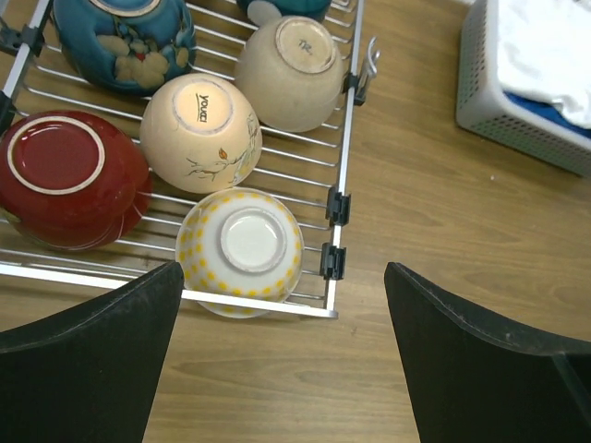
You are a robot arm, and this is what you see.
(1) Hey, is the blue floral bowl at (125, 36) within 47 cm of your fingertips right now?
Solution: yes
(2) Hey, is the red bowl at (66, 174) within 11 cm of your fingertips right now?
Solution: no
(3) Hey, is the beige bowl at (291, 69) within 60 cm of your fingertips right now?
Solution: yes
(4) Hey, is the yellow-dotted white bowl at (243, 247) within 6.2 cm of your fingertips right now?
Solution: no
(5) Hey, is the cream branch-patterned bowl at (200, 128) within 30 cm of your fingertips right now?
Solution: yes
